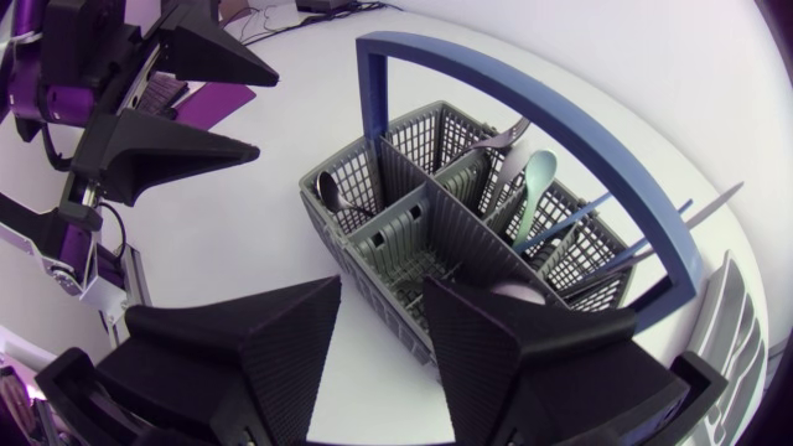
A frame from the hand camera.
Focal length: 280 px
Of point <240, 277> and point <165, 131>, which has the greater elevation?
Point <165, 131>

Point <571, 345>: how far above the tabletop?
214 millimetres

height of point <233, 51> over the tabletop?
220 millimetres

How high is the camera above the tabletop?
269 millimetres

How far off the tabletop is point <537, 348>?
214 millimetres

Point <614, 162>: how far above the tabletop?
215 millimetres

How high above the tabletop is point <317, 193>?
110 millimetres

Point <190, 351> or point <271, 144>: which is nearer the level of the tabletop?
Point <271, 144>

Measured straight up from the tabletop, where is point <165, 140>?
216 millimetres

